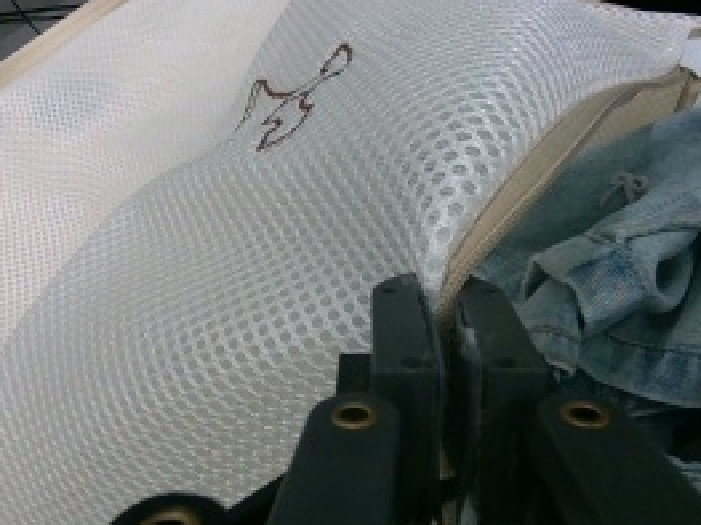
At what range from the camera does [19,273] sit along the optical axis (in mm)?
298

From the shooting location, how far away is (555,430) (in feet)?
0.222

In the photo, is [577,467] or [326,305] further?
[326,305]

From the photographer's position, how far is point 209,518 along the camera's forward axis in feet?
0.204

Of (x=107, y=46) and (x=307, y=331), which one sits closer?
(x=307, y=331)

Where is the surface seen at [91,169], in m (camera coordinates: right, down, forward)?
(-0.147, -0.053, 0.341)

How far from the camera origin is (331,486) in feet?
0.203

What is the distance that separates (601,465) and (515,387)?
0.018 metres

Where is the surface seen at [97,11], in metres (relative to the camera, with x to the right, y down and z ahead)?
(-0.190, -0.188, 0.453)

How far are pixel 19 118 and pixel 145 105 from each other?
0.077 meters

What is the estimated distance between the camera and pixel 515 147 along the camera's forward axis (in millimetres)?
132

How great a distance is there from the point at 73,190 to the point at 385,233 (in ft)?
0.830

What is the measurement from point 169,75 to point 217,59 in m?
0.033

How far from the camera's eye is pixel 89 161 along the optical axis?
0.345m

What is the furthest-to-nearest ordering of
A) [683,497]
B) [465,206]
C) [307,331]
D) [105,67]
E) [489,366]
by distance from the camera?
1. [105,67]
2. [307,331]
3. [465,206]
4. [489,366]
5. [683,497]

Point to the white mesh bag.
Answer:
(262, 230)

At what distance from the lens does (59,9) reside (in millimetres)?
1692

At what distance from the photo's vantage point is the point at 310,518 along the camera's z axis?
0.058m
